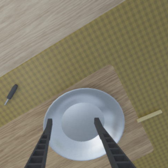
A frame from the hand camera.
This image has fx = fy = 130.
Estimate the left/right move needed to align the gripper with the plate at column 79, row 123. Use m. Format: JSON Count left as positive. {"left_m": -0.022}
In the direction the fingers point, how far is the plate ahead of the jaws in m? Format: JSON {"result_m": 0.100}
